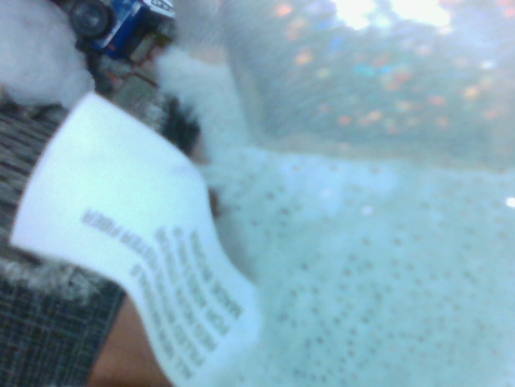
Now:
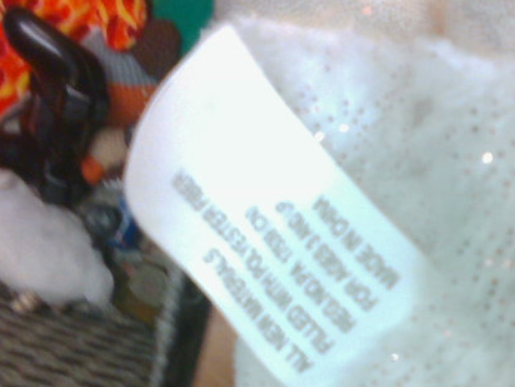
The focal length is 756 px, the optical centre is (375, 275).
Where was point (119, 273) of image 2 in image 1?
[102, 83]
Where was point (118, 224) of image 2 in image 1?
[108, 26]
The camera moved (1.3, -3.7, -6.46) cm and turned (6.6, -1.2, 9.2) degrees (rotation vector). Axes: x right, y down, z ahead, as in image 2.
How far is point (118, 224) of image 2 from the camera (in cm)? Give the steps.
Same point in image 1: (108, 26)
Lens distortion: small
With the camera's turn undone = (108, 26) rotated by (-6.6, 1.2, -9.2) degrees = (104, 163)
Parallax in y = 163 - 224 = -61 px
Pixels from centre = 163 - 275 = -112 px
Depth = (focal length * move down - pixels from centre * move ahead) / parallax = (756 * (-3.7) - (-112) * (-6.46)) / (-61) = (-2797.2 - 723.52) / (-61) = -3520.72 / (-61) = 57.7 cm
